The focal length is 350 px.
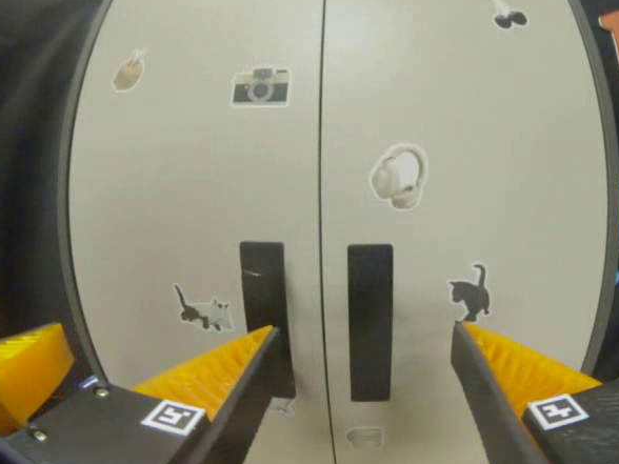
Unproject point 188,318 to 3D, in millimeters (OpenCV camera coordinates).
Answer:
(-97, 79, 251)

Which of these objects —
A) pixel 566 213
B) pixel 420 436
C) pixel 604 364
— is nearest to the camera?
pixel 566 213

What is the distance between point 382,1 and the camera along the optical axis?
0.205 metres

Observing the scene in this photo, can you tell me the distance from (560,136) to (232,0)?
0.304 metres

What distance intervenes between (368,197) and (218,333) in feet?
0.540

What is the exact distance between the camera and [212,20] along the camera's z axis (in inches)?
8.89

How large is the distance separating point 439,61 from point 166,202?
0.783ft

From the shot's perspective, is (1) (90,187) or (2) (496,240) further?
(1) (90,187)

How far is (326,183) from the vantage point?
0.741 feet

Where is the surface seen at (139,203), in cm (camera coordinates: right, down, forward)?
(-13.8, -2.1, 24.8)

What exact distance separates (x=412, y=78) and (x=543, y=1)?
17.4 cm

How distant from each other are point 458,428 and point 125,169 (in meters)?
0.376

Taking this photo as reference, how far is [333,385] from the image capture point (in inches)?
9.52

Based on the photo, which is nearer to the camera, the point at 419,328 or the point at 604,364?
the point at 419,328

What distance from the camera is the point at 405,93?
0.693 ft

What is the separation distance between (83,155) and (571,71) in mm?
440

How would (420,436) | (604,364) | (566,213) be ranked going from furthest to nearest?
(604,364)
(420,436)
(566,213)

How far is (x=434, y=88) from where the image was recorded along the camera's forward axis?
0.682 ft

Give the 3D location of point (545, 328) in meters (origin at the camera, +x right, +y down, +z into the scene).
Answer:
(0.182, 0.096, 0.212)

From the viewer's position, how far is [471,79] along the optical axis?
202 mm

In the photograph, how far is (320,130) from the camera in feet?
0.737

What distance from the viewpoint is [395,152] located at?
0.712 feet
